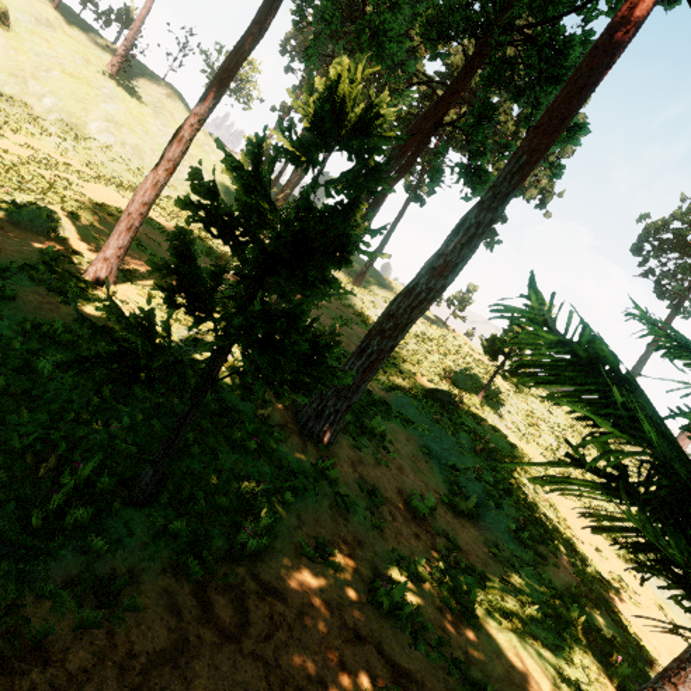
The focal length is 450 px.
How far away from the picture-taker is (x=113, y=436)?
6989 mm

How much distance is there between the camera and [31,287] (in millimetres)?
9498

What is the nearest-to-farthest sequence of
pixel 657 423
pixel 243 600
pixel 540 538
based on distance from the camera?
pixel 657 423
pixel 243 600
pixel 540 538

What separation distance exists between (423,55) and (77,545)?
3623cm

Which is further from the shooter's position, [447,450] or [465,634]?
[447,450]

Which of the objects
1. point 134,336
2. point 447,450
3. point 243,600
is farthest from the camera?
point 447,450

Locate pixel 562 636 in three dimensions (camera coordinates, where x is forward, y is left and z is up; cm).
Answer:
(952, -413, -556)

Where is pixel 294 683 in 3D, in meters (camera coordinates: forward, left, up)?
(5.61, 0.63, -3.94)

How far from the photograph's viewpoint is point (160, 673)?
15.8ft

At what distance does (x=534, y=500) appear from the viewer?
16.2 metres

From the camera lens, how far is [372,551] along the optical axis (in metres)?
8.87

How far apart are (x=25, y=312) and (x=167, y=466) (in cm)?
477

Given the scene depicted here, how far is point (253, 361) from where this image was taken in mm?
4813

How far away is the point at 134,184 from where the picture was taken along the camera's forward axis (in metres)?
31.6

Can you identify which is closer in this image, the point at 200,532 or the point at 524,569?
the point at 200,532

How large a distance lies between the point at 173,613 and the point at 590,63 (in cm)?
1167

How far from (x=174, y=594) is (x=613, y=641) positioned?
31.6 feet

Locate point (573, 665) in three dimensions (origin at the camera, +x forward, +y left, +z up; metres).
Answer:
(8.96, -4.06, -5.70)

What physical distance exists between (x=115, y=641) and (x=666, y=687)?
8766mm

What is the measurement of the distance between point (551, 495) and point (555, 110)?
52.9ft

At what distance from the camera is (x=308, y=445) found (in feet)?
33.4

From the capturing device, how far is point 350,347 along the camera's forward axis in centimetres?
2293
